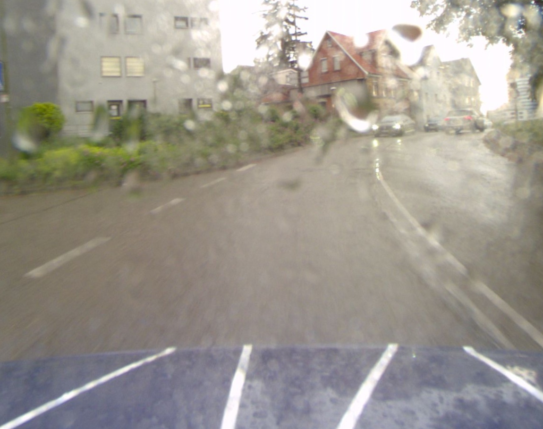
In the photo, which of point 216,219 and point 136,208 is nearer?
point 216,219

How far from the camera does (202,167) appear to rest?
1318 cm

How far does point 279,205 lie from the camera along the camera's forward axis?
27.9 feet

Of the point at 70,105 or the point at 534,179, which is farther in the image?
the point at 70,105

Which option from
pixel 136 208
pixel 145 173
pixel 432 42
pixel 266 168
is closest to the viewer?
pixel 136 208

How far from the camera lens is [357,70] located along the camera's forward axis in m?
40.4

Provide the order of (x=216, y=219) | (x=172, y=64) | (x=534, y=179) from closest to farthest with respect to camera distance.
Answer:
(x=216, y=219) < (x=534, y=179) < (x=172, y=64)

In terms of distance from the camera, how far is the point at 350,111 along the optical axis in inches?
1506

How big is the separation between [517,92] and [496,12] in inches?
594

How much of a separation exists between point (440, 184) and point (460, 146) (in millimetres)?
9313

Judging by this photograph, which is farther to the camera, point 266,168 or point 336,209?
point 266,168

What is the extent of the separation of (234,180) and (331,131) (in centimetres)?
1496

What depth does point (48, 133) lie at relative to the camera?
21596 mm

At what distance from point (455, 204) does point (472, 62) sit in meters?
63.2

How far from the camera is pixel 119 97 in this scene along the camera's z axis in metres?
25.6

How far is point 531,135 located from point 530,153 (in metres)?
3.14

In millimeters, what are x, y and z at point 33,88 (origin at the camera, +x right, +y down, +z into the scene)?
(-13778, -7141, 23215)

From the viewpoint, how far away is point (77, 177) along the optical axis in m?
10.8

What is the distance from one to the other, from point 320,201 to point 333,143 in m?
15.3

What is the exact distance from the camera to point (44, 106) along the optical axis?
2143 cm

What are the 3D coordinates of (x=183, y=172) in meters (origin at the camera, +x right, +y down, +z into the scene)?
(-2.62, -1.27, 12.61)

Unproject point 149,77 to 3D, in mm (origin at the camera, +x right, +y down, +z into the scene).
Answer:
(-7873, -8723, 26169)

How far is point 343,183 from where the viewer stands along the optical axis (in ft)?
35.1
